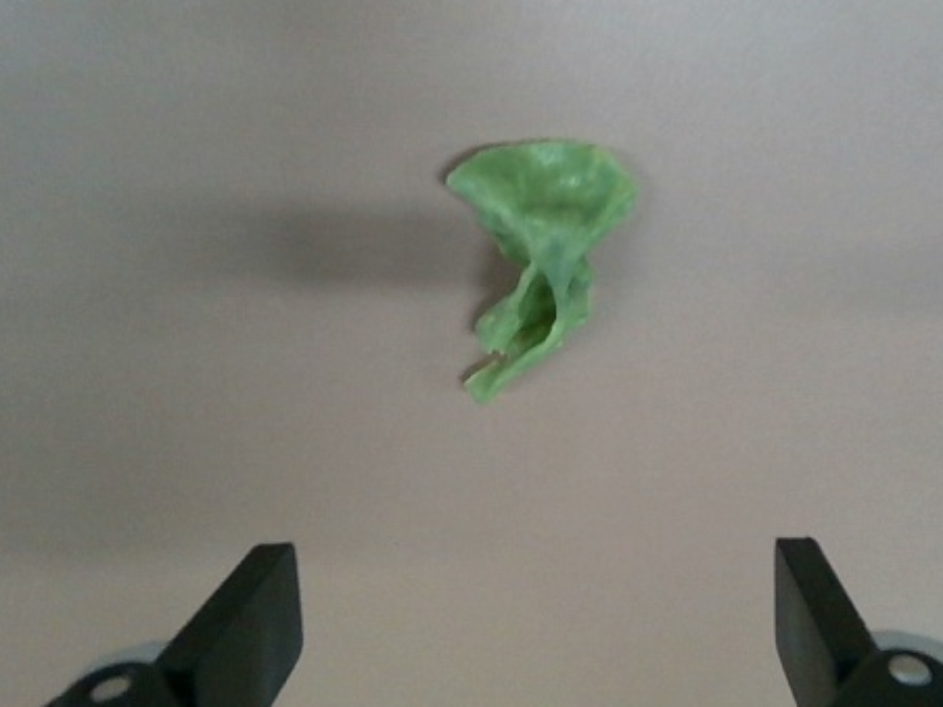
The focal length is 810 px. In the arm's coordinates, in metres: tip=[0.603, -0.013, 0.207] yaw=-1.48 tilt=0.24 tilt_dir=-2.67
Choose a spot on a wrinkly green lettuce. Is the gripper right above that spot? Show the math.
Wrinkly green lettuce: at (548, 199)
Spot straight below the gripper: (521, 247)
Offset right in the picture: about 0.013 m
Offset up in the picture: about 0.020 m
Picture right, in the arm's axes = (cos(yaw), sin(yaw)) = (cos(-1.48), sin(-1.48)) = (0.091, -0.996)
Picture up, in the arm's axes = (-sin(yaw), cos(yaw)) = (0.996, 0.091)
Move = offset right * picture right + offset up * picture up = 0.013 * (0.091, -0.996) + 0.020 * (0.996, 0.091) = (0.021, -0.011) m
Goal = tip + move = (0.603, -0.013) + (0.021, -0.011) = (0.624, -0.024) m
Length of the move = sqrt(0.021^2 + (-0.011)^2) = 0.024 m
Lined up (within 0.02 m)? 0.024 >= 0.02, so no
